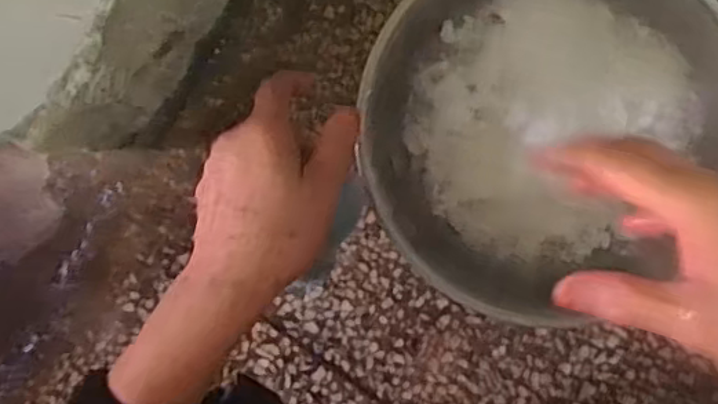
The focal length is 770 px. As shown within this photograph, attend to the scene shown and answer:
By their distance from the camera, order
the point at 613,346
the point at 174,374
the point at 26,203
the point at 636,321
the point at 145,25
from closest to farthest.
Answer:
the point at 636,321, the point at 174,374, the point at 145,25, the point at 613,346, the point at 26,203

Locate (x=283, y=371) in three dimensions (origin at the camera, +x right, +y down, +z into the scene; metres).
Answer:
(-0.067, 0.151, 0.711)

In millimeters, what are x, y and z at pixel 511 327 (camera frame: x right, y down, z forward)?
(131, 106, 659)

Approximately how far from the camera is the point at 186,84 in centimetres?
68.1

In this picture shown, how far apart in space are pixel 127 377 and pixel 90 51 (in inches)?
9.97

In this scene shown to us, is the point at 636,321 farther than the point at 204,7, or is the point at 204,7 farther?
the point at 204,7

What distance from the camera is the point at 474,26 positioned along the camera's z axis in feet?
2.014

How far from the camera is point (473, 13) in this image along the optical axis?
611mm

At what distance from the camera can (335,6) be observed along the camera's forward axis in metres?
0.672

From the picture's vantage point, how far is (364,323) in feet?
2.265

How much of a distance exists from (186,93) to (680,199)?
480mm

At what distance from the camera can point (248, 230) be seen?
410 mm

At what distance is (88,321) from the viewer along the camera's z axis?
741mm

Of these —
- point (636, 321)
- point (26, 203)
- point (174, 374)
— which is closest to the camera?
point (636, 321)

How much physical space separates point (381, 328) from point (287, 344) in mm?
87

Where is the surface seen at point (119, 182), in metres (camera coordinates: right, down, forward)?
(-0.218, -0.019, 0.723)

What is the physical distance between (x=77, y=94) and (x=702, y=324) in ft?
1.467

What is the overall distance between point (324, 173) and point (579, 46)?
0.275 m

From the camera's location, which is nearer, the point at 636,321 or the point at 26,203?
the point at 636,321

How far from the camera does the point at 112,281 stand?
738 mm

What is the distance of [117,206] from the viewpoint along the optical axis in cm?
72.9

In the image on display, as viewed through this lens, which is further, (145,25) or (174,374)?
(145,25)

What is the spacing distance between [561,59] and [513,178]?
10.1 cm
